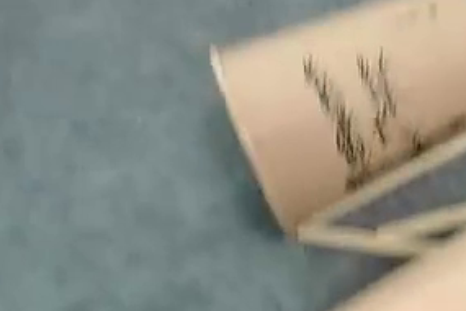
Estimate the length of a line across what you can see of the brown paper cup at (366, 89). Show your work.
Actual size ≈ 5.4 cm
Endpoints: (334, 14), (399, 163)
Size in the image = √((399 − 334)² + (163 − 14)²) = 163 px
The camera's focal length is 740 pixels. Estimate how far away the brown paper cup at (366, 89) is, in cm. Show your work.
Distance = focal length × actual size ÷ size in the image = 740 × 5.4 ÷ 163 = 24.5 cm
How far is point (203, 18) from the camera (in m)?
0.380
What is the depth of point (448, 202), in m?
0.269
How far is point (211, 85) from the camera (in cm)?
35.3
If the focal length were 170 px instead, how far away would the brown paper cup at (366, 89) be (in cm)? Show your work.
Distance = focal length × actual size ÷ size in the image = 170 × 5.4 ÷ 163 = 5.6 cm
